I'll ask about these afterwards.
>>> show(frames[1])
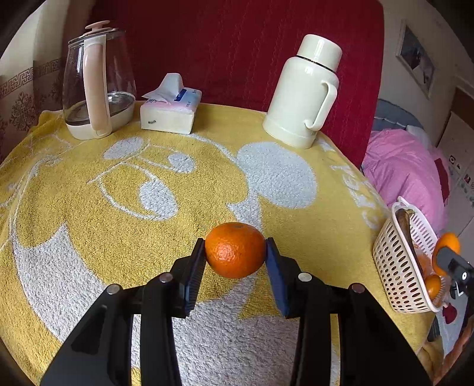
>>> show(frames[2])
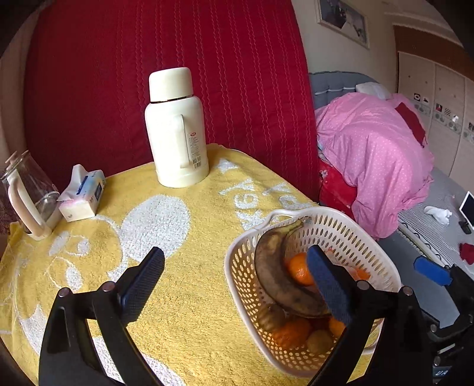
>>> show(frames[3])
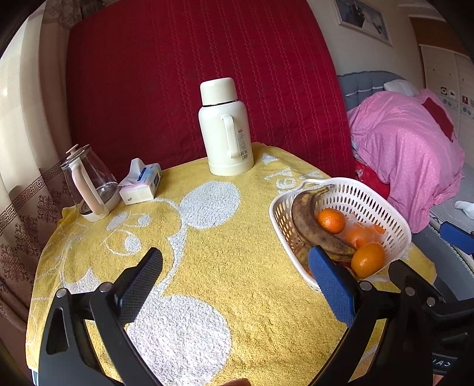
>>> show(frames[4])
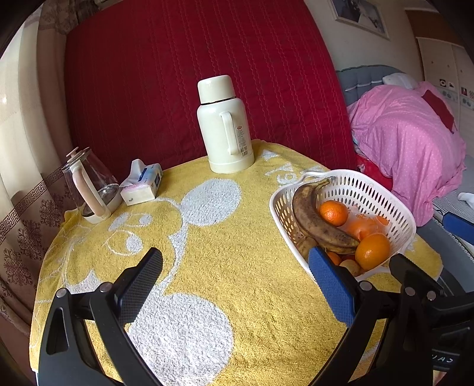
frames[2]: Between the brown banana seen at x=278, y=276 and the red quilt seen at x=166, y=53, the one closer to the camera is the brown banana.
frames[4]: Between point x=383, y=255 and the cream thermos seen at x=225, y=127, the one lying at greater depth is the cream thermos seen at x=225, y=127.
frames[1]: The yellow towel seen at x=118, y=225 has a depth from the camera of 0.150 m.
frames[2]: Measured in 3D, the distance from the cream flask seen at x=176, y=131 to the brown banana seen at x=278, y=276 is 0.260 m.
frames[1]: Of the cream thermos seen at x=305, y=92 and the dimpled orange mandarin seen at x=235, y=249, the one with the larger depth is the cream thermos.
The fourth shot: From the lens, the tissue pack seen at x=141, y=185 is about 0.410 m away.
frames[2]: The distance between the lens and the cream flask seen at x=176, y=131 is 0.279 m.
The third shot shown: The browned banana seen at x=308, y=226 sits 0.207 m from the camera.
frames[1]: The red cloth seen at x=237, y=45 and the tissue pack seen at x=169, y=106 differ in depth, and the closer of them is the tissue pack.
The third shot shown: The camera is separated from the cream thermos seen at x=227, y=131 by 0.374 m.
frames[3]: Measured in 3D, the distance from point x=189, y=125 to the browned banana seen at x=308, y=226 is 0.847 m.
